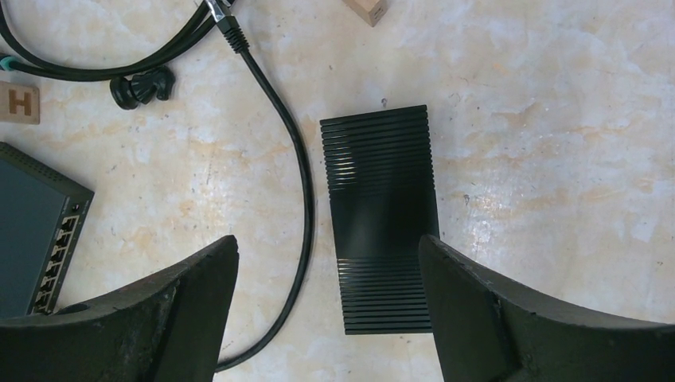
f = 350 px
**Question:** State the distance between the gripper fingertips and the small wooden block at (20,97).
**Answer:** 29.2 cm

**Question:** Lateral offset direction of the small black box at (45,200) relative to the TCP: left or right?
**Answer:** left

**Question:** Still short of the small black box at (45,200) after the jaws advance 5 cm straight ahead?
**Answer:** yes

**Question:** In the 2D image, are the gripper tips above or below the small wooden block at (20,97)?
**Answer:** below

